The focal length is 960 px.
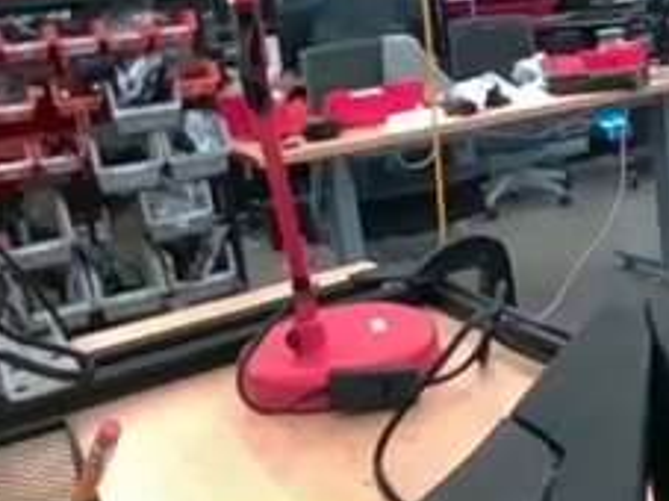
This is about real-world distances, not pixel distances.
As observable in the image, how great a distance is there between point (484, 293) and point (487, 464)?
0.763m

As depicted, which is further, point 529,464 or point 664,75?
point 664,75

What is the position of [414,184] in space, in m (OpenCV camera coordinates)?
(0.255, -0.207, 2.982)

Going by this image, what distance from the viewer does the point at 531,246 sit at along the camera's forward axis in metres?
3.528

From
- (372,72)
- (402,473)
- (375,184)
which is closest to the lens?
(402,473)

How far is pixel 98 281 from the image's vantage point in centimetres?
224.0

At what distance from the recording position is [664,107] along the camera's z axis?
273.2 centimetres

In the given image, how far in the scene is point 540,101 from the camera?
8.115ft

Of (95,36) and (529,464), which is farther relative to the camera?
(95,36)

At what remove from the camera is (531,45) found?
122.31 inches

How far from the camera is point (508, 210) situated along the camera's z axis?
400.5cm

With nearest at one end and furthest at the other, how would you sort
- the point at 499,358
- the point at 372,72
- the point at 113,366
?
the point at 499,358, the point at 113,366, the point at 372,72

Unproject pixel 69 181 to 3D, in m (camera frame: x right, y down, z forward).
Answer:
(-0.545, -0.153, 2.190)

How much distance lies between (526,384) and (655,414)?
0.552 metres

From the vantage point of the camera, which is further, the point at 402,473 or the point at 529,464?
the point at 402,473

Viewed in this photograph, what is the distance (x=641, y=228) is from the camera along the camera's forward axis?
345.4cm

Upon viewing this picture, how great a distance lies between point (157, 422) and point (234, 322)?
0.153 meters

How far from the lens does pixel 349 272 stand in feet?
2.940

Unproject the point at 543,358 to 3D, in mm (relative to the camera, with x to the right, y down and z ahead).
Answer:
(143, 74, 645)

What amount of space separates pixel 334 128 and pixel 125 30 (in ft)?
1.852

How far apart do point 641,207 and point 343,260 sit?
62.66 inches

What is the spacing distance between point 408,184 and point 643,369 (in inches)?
114.59

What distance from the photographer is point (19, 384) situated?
742mm
